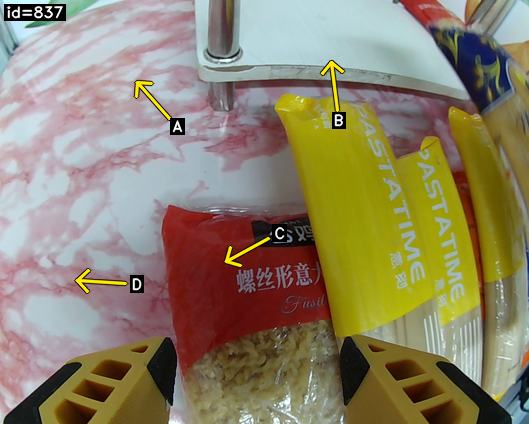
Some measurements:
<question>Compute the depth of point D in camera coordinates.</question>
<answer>around 0.182 m</answer>
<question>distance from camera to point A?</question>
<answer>around 0.253 m</answer>
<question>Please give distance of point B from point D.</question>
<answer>around 0.273 m</answer>
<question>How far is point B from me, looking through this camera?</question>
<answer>around 0.201 m</answer>
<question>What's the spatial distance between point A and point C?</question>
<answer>around 0.221 m</answer>
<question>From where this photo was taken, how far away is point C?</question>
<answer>around 0.159 m</answer>
